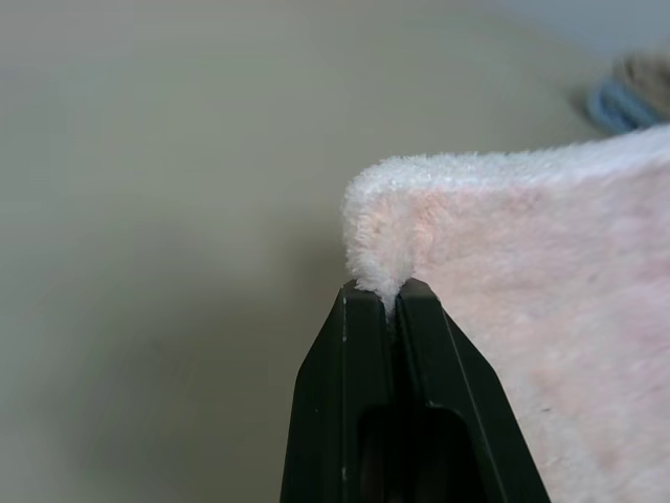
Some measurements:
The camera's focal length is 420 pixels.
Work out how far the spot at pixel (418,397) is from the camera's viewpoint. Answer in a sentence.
In this image, the depth of the spot at pixel (418,397) is roughly 2.4 in.

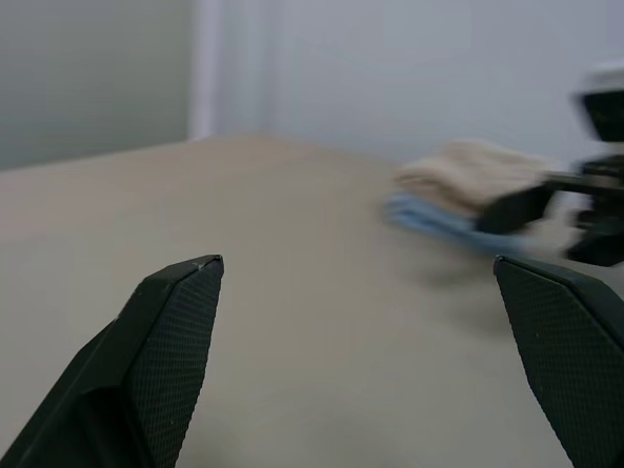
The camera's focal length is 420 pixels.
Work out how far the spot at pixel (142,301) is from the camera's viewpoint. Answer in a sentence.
In this image, the depth of the spot at pixel (142,301) is roughly 2.8 in.

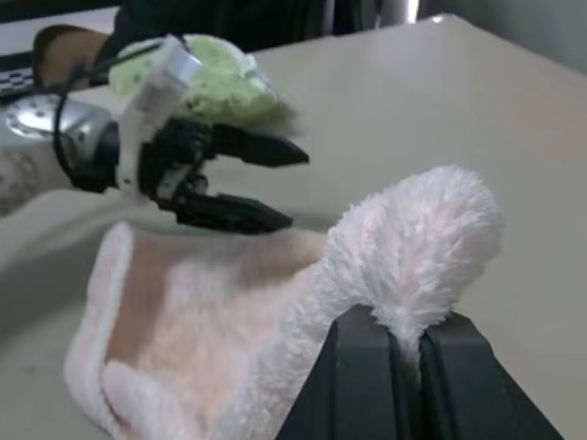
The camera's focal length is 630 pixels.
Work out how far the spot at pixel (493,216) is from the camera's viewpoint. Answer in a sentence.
In this image, the depth of the spot at pixel (493,216) is roughly 3.9 in.

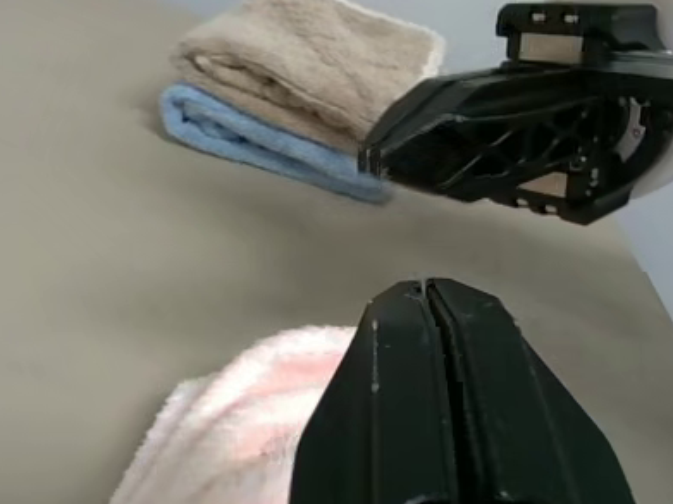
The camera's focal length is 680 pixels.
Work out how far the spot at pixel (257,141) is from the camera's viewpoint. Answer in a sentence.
In this image, the depth of the spot at pixel (257,141) is roughly 15.8 in.

